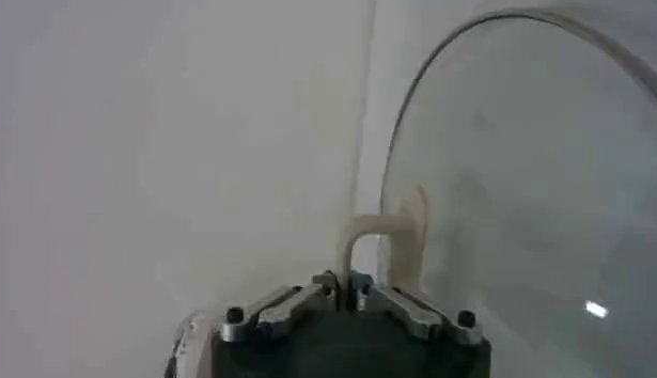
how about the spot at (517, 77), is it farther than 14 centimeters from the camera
yes
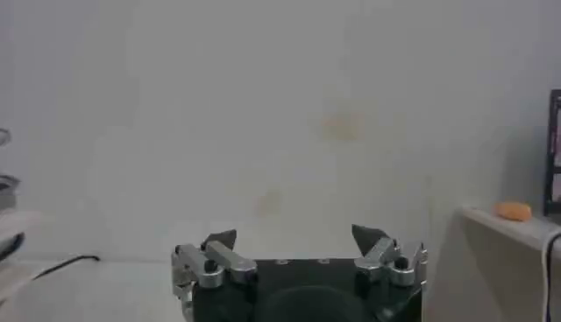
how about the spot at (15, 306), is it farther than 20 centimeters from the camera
yes
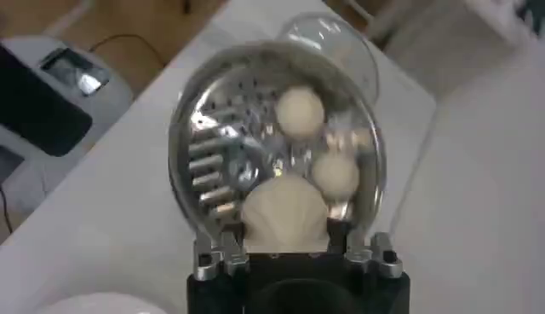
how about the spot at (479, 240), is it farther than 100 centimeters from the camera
no
